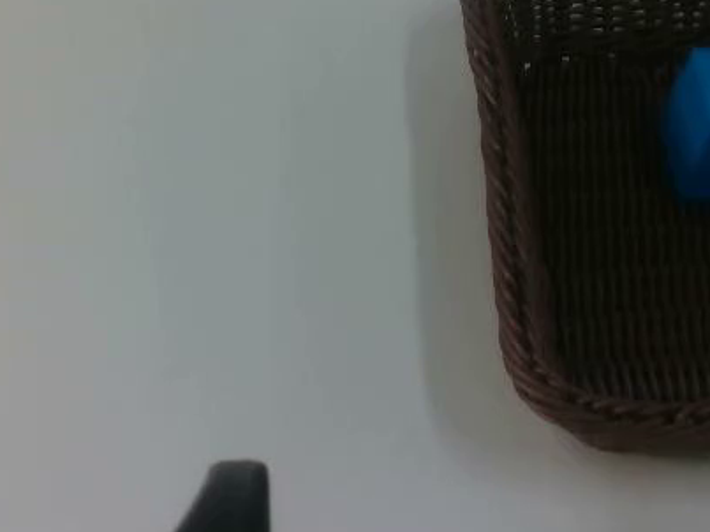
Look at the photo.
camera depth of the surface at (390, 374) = 0.470 m
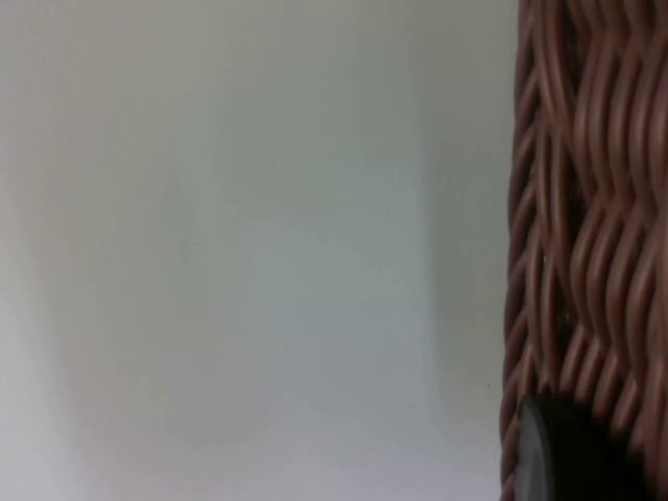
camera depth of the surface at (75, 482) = 0.240 m
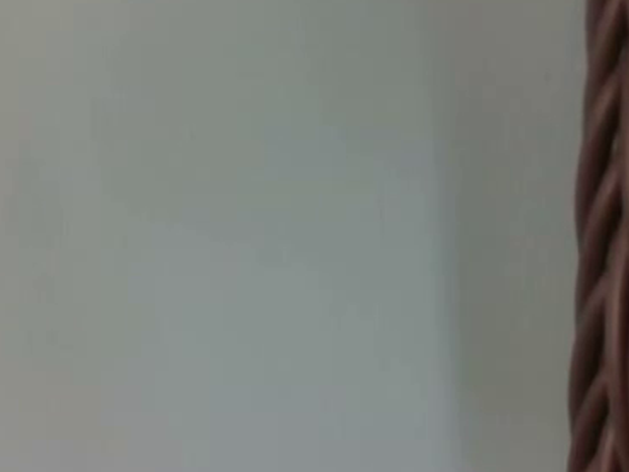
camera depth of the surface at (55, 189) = 0.240 m
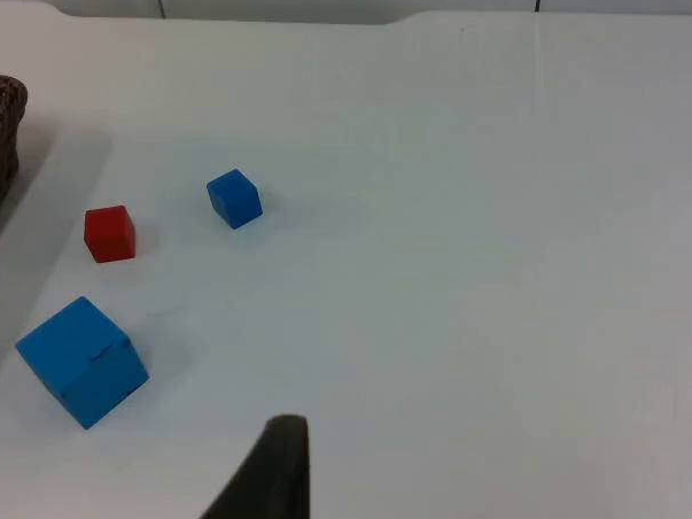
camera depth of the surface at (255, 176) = 0.582 m
